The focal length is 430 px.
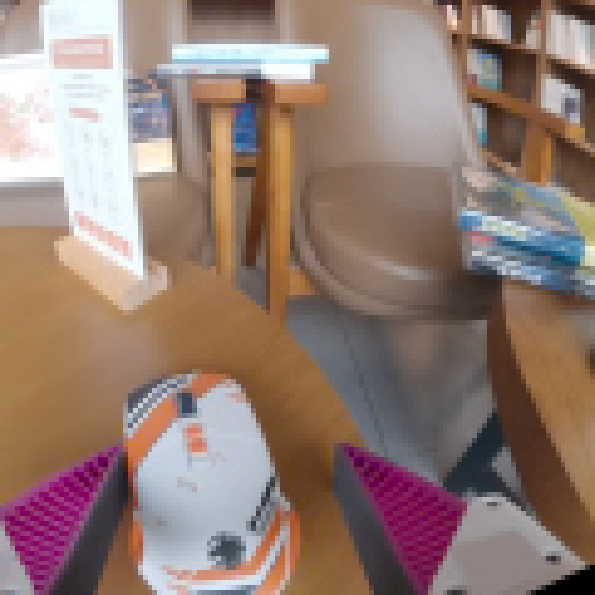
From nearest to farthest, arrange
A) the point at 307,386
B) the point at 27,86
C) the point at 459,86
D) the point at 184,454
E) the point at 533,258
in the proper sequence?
the point at 184,454 → the point at 307,386 → the point at 533,258 → the point at 27,86 → the point at 459,86

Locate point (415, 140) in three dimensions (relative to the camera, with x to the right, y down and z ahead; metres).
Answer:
(0.269, -0.342, 0.884)

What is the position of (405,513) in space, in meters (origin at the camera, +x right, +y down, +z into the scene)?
(0.032, 0.060, 0.108)

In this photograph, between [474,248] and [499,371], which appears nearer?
[499,371]

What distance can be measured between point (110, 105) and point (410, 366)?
1020 mm

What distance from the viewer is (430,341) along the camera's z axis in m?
1.188

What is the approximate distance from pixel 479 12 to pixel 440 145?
6.344 feet

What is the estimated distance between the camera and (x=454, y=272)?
0.546m

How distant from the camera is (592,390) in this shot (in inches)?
10.09

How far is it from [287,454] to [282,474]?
0.012 m

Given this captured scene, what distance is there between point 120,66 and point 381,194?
1.940 feet

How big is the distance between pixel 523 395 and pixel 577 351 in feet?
0.271

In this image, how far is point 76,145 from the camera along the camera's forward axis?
0.846ft

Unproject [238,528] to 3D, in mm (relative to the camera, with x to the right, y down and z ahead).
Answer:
(-17, 75, 124)

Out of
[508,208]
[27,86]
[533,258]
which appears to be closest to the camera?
[533,258]

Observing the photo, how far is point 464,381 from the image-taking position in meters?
1.072

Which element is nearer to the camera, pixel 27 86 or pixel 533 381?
pixel 533 381

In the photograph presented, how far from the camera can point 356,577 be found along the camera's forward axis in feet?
0.514

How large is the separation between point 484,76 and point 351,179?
2090 mm

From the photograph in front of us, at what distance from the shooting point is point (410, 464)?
0.861 meters

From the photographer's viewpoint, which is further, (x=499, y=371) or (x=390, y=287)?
(x=390, y=287)

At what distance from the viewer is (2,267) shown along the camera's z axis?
303mm

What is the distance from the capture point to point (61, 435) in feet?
0.637
